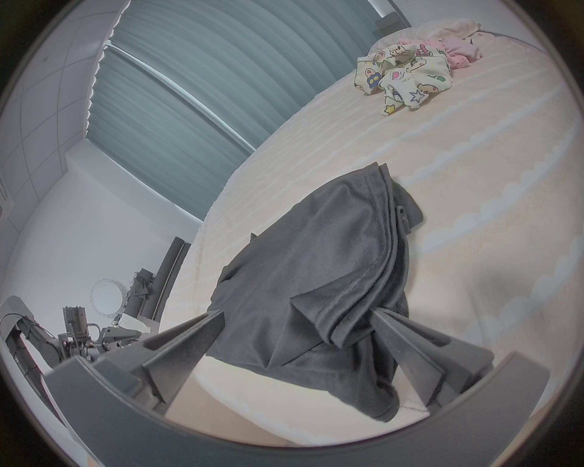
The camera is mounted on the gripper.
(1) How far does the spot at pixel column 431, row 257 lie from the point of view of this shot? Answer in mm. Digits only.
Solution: 96
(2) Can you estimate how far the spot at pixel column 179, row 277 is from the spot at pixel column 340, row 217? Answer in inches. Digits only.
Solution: 36
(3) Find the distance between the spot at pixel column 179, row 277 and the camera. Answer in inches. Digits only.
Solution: 29
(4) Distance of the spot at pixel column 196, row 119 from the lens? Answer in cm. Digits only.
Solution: 127
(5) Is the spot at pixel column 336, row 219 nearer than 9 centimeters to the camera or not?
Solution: No
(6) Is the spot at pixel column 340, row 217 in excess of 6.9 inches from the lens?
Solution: No
